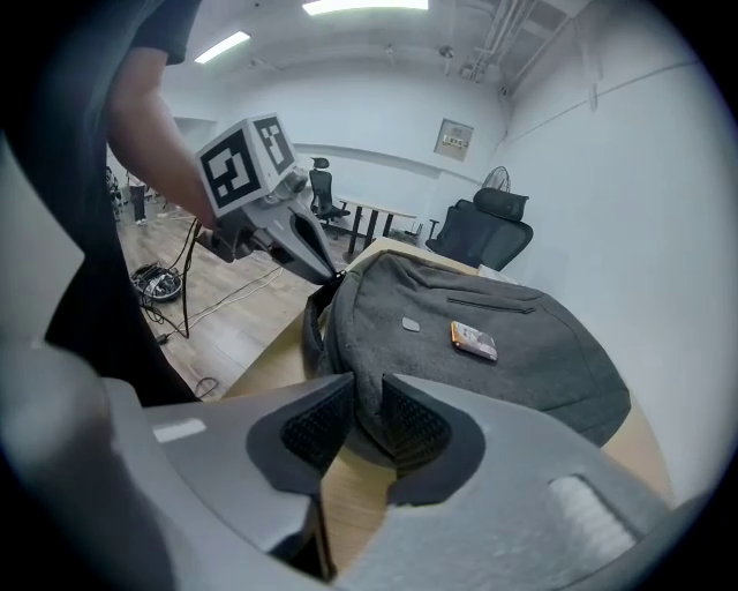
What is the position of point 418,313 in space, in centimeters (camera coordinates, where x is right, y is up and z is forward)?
(6.1, -3.1, 20.8)

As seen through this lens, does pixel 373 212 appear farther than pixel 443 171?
No

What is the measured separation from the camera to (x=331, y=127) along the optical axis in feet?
7.11

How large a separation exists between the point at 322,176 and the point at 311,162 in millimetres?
868

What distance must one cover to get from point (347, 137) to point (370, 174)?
28.13 inches

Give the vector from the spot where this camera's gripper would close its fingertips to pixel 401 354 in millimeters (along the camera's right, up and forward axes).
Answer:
(37, -8, 46)

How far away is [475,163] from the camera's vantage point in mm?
1920

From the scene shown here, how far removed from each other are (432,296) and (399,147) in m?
2.83

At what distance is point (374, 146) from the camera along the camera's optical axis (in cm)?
220.1

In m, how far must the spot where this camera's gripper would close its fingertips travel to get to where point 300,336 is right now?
0.12

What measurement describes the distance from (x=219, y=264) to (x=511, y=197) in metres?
2.44

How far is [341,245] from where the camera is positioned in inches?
100.31

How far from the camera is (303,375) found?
0.16m

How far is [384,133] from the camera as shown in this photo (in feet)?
6.77

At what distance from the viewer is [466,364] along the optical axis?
0.15 metres

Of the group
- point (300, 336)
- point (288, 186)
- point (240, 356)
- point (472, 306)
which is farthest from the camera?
point (240, 356)

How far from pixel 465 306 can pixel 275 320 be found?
125.1cm

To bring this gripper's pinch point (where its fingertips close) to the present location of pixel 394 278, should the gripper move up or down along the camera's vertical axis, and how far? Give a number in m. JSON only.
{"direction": "up", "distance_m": 0.067}

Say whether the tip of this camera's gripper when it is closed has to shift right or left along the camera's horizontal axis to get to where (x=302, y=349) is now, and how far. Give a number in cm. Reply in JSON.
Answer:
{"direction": "left", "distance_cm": 6.7}

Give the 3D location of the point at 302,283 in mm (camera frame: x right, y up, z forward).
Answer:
(-608, 44, 1541)

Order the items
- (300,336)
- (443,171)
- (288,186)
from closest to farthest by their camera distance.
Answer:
(288,186)
(300,336)
(443,171)

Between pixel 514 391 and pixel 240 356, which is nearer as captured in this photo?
pixel 514 391

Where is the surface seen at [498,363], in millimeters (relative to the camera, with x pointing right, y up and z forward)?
(140, -81, 154)

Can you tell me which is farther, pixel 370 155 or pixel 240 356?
pixel 370 155

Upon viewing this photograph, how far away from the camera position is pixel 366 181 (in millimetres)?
2537

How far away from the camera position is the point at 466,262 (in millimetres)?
926

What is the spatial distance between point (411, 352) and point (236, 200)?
0.20 m
